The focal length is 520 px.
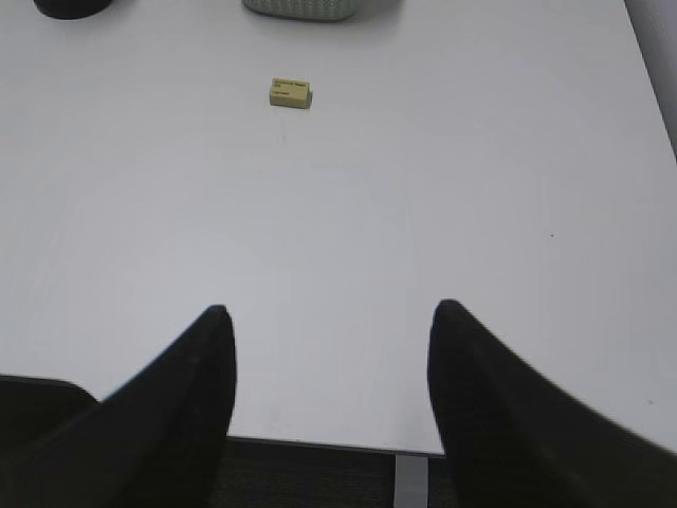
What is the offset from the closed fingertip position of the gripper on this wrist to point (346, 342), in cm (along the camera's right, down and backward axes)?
(0.5, 4.5, -21.6)

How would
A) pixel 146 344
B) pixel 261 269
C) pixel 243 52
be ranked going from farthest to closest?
pixel 243 52, pixel 261 269, pixel 146 344

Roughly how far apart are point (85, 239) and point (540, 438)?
14.41 inches

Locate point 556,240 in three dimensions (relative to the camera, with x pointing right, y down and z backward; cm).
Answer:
(15.7, 0.5, -38.0)

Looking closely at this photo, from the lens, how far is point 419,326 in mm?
344

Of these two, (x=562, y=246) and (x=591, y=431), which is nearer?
(x=591, y=431)

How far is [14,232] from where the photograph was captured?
14.62 inches

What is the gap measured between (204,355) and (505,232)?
0.324 meters

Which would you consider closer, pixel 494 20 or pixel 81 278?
pixel 81 278

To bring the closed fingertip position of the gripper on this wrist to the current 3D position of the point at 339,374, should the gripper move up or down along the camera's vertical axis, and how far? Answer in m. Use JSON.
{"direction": "down", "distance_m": 0.063}

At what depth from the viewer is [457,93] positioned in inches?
17.81

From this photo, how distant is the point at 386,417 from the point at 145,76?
1.131 feet

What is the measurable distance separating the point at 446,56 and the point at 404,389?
305 mm

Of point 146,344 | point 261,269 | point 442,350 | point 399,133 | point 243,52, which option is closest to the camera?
point 442,350

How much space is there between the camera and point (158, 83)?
17.69 inches

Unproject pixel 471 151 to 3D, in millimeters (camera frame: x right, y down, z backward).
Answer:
(105, -67, -420)

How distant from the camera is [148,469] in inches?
2.65

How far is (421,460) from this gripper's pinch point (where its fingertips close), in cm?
22.5

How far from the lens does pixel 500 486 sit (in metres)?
0.078

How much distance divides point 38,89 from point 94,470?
0.466 metres

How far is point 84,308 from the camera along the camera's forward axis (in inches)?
13.54

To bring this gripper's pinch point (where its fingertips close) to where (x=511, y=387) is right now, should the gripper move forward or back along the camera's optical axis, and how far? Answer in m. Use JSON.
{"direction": "back", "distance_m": 0.038}

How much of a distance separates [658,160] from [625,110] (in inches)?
2.13

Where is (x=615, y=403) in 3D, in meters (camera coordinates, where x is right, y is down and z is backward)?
(0.169, 0.104, -0.323)

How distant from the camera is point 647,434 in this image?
314mm

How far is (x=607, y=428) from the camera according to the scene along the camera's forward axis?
7.2 centimetres

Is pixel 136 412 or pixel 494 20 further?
pixel 494 20
